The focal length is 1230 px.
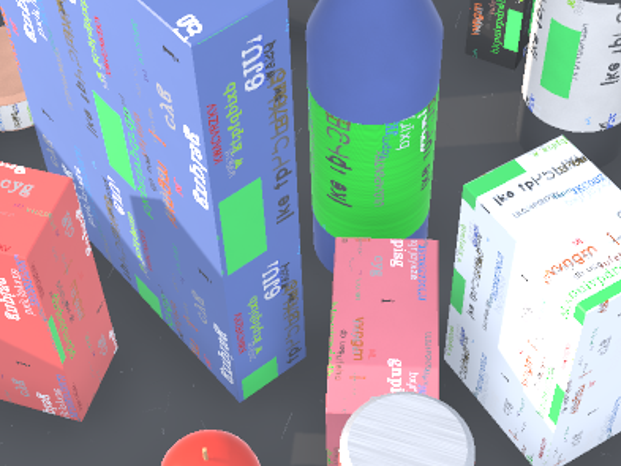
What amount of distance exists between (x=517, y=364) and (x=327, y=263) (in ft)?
0.576

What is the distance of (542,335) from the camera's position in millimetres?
642

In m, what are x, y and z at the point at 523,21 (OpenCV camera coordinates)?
(0.153, -0.152, 0.902)

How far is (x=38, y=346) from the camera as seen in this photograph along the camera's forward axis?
2.272ft

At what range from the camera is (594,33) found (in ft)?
2.533

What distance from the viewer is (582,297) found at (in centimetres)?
59.8

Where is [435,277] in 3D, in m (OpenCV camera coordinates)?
(0.072, 0.026, 0.718)

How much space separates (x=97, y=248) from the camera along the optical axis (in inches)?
32.99

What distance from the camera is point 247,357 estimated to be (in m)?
0.729

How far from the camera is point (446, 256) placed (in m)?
0.826

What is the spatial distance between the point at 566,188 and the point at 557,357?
0.087 meters

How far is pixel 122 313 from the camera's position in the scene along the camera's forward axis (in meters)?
0.803

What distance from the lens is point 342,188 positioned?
0.746 meters

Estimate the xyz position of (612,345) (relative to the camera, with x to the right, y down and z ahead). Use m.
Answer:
(0.154, 0.058, 0.638)
